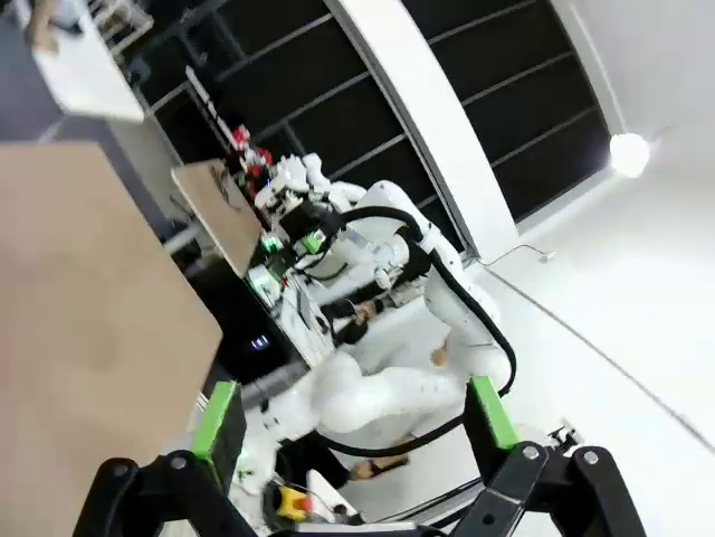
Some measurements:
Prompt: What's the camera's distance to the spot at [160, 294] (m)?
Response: 0.789 meters

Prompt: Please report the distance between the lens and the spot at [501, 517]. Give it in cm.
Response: 8.0 centimeters

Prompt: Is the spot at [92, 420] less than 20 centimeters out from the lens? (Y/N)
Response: N

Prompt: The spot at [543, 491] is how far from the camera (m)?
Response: 0.096 meters

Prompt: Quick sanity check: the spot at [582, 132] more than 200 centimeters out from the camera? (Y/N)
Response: Y

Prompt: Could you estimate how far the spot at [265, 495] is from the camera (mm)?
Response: 927 millimeters

